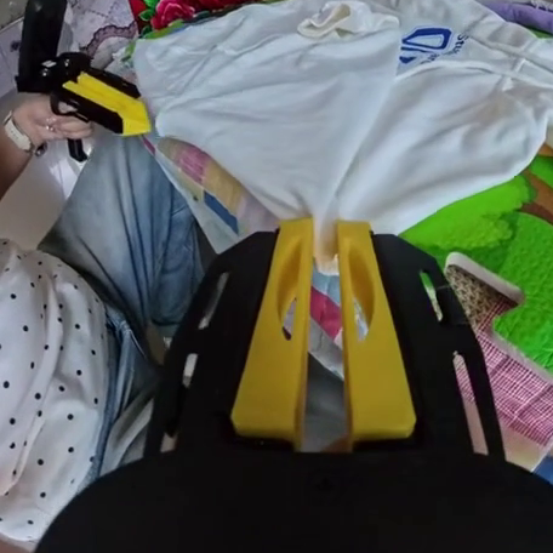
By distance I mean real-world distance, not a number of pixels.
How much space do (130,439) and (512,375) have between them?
1.144 ft

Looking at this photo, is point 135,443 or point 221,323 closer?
point 221,323

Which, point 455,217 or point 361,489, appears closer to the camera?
point 361,489

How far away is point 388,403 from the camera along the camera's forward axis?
6.5 centimetres

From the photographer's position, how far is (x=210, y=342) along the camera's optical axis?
7.9 centimetres

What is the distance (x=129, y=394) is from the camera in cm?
38.5

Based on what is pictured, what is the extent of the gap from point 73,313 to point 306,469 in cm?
38.6

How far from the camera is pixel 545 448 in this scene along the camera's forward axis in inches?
5.73

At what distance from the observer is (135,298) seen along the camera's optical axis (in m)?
0.57

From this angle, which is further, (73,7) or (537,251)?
(73,7)

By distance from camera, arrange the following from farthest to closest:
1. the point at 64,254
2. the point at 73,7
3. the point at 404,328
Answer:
the point at 73,7 → the point at 64,254 → the point at 404,328

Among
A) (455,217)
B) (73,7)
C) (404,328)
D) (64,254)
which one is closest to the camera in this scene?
(404,328)

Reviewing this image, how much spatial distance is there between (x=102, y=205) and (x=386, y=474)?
24.21 inches

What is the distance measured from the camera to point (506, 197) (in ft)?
0.62

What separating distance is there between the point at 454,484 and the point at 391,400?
0.02 metres

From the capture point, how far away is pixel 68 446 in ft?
0.92

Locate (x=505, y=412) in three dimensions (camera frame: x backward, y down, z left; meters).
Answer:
(-0.173, 0.089, -0.135)

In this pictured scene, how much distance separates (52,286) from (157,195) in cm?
29.7

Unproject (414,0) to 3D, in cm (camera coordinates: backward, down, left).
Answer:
(-47.7, -52.1, -25.1)

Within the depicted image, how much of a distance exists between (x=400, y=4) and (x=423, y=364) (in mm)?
737

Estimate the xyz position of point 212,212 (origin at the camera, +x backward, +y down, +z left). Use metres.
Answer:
(-0.390, -0.072, 0.075)

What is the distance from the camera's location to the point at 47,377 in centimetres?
29.0

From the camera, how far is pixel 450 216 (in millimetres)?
194
